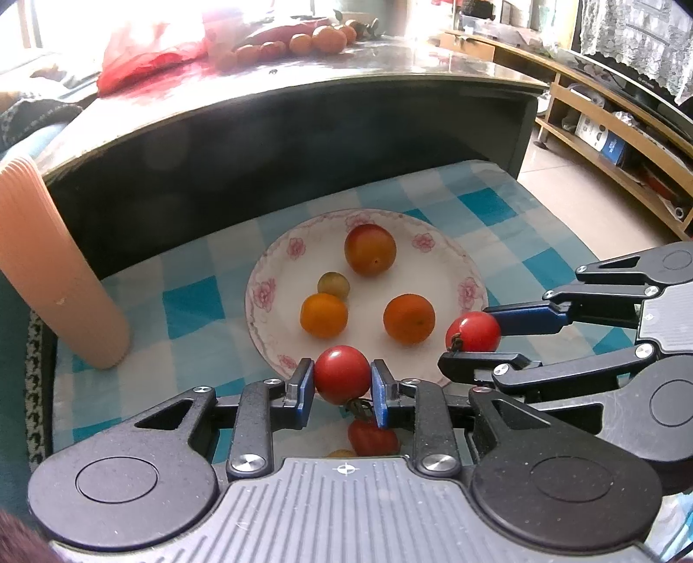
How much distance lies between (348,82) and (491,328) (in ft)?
0.752

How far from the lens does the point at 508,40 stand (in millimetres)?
1018

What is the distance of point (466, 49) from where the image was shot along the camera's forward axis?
4.013 ft

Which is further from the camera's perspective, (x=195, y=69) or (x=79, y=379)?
(x=195, y=69)

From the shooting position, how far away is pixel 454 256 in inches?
10.29

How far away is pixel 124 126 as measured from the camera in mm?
202

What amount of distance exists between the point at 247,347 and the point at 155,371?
8.2cm

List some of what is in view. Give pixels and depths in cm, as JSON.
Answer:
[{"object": "checked cloth", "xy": [186, 299], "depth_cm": 27.0}, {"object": "round red tomato", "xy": [342, 380], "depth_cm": 13.8}, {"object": "floral plate", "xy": [269, 299], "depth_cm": 24.7}]

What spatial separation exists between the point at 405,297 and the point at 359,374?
97mm

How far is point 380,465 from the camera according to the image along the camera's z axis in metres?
0.056

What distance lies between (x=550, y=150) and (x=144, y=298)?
1488 mm

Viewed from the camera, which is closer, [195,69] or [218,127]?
[218,127]

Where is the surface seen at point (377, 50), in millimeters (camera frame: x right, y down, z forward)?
(46, -356, 375)

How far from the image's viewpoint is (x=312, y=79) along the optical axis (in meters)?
0.232

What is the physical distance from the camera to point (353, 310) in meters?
0.256

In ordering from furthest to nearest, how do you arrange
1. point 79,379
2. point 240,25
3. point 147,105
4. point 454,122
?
point 240,25, point 454,122, point 147,105, point 79,379

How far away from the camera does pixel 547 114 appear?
0.991 meters

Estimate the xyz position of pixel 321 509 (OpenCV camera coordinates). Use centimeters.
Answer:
(-0.4, 3.6, 4.5)
